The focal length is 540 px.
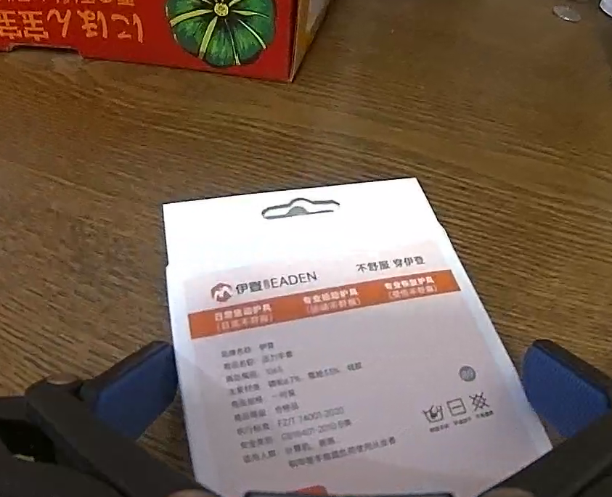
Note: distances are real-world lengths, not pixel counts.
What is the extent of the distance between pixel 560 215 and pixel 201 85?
0.187 m

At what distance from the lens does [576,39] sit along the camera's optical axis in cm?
33.3

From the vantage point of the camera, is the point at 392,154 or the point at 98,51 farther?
the point at 98,51

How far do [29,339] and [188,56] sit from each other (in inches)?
6.65

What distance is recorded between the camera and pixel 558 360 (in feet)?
0.398

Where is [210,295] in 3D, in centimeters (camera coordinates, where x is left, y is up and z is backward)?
(3.2, -1.6, -17.9)

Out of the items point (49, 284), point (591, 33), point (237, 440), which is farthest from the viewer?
point (591, 33)

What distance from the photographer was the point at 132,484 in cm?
6.6

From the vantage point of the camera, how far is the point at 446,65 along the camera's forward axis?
0.294m

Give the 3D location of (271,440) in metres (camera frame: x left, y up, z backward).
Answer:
(0.010, -0.054, -0.146)

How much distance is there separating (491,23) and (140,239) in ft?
0.906

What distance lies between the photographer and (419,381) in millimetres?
160

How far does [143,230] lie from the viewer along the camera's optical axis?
0.207 meters

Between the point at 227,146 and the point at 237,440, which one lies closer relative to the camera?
the point at 237,440

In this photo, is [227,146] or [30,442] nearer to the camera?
[30,442]

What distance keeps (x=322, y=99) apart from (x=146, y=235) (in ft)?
0.383

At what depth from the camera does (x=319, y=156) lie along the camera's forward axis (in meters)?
0.237

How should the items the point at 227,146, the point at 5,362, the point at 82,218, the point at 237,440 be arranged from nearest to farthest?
1. the point at 237,440
2. the point at 5,362
3. the point at 82,218
4. the point at 227,146

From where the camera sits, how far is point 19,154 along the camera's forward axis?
23.3cm

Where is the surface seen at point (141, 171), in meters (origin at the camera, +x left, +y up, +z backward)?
(0.072, 0.033, -0.228)

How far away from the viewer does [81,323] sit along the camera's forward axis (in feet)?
0.585

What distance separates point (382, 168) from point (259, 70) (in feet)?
0.289

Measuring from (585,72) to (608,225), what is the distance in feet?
0.467
